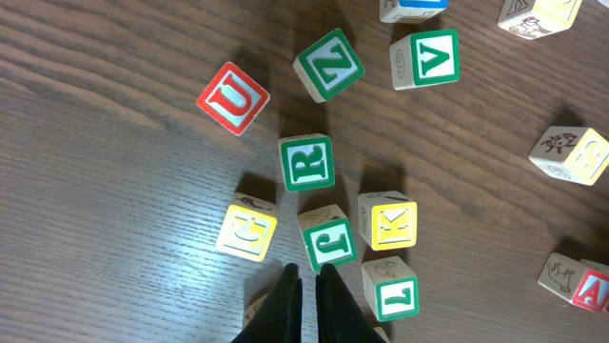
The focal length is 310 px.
**I'm wondering how far the yellow block seen at (x=248, y=227) is from the cube seen at (x=569, y=152).**
8.6 in

**Determine the physical width of the yellow block seen at (x=248, y=227).**
1.2 in

**What's the depth to the yellow block seen at (x=248, y=227)?**
7.2 in

